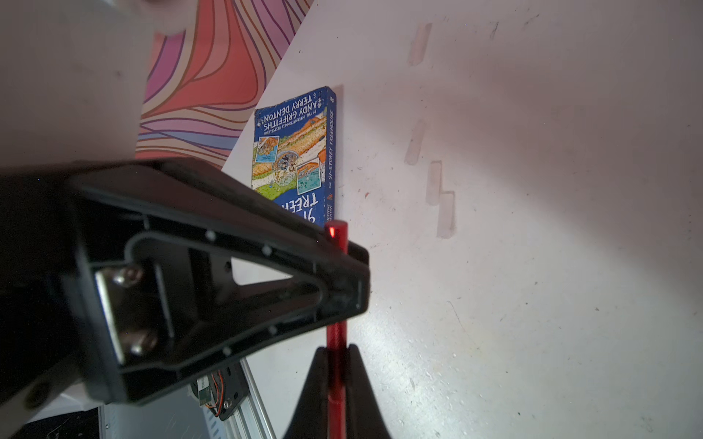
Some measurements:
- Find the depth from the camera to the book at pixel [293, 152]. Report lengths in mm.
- It's 346 mm away.
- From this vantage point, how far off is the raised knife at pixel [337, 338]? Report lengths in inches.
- About 3.3 in.
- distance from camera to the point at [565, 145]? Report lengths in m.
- The point at [565, 145] sits about 0.203 m away.
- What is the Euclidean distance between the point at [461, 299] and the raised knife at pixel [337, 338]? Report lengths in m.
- Close to 0.184 m.
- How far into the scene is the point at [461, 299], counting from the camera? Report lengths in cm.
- Close to 22.7 cm.
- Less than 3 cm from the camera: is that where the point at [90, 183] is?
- no
